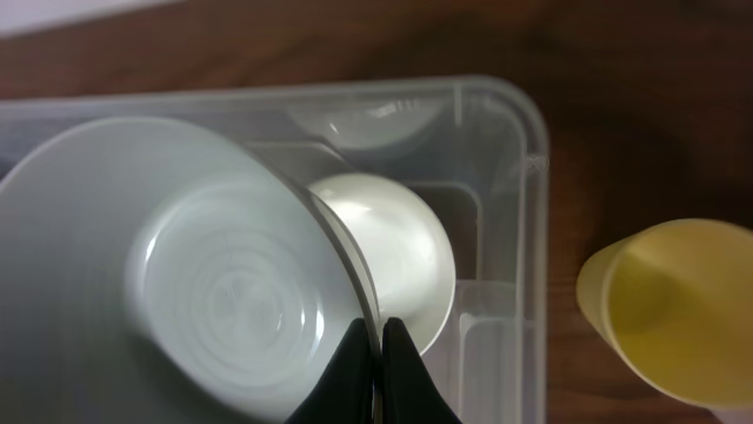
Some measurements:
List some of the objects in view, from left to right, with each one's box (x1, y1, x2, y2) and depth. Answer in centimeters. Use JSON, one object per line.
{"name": "clear plastic bin", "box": [0, 77, 548, 424], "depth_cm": 27.4}
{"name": "white bowl", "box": [309, 174, 455, 355], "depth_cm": 22.5}
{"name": "yellow cup", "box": [577, 219, 753, 409], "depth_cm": 21.6}

